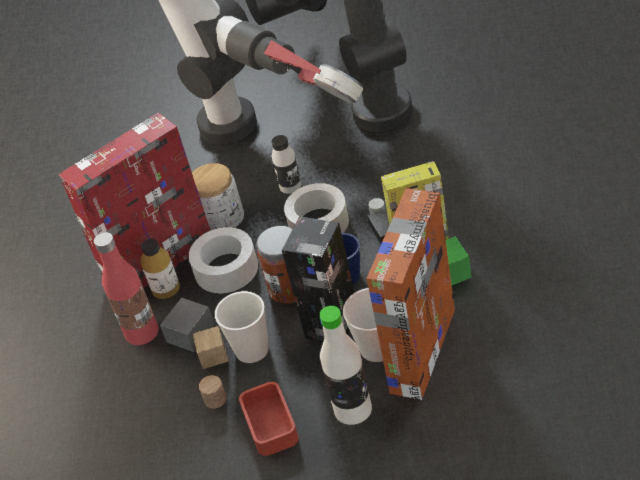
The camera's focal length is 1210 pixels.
Please tell me whether the bottle at [343, 370] or the can at [338, 83] is farther from the camera.
The can.
Who's farther from the camera here, the surface at [402, 220] or the surface at [193, 115]?
The surface at [193, 115].
I need to know: is the tray at [268, 418] over 300 centimetres from the camera? Return a boolean.
False
Estimate the distance from the camera to the surface at [342, 292]. Round it. Say it as you would aloud.
One hundred ninety-six centimetres.
Can you tell if the surface at [263, 437] is more than 100 centimetres away from the camera? Return a boolean.
True
How far apart are the can at [338, 83] and the bottle at [343, 370] in real space, point to point? Round it. Say it as you would aloud.
Fifty-four centimetres.
depth of the surface at [212, 362]
Round it. Say it as you would aloud.
Two hundred one centimetres.
